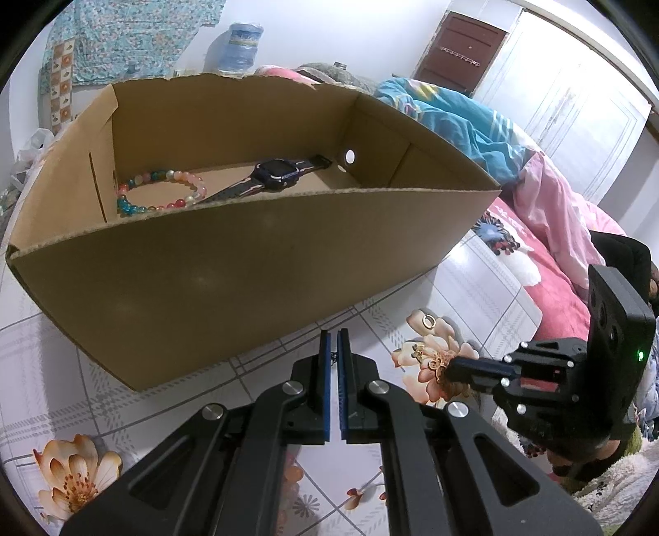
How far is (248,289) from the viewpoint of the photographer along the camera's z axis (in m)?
0.086

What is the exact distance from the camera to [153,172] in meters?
0.199

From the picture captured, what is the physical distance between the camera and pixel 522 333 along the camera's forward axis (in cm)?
23.4

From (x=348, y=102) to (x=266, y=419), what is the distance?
34.0 centimetres

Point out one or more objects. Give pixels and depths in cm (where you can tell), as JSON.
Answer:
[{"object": "dark strap wristwatch", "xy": [276, 175], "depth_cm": 24.2}, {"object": "multicoloured bead bracelet", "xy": [165, 194]}, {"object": "open brown cardboard box", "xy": [255, 280], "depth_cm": 8.4}]

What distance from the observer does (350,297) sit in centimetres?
16.9

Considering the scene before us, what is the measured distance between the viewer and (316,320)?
16.9 cm

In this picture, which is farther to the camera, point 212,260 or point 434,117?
point 434,117

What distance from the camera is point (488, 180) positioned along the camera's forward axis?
192 millimetres

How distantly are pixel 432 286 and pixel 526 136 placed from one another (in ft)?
2.448

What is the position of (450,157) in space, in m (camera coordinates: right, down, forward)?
(0.122, -0.122, 0.214)

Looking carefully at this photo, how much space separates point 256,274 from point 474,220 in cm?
19.4

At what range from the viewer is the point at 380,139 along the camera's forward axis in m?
0.270

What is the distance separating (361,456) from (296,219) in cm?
13.7

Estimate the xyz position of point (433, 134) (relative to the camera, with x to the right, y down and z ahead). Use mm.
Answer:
(109, -151, 219)

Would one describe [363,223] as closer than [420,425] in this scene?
No

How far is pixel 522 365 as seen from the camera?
152mm

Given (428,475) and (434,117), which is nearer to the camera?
(428,475)
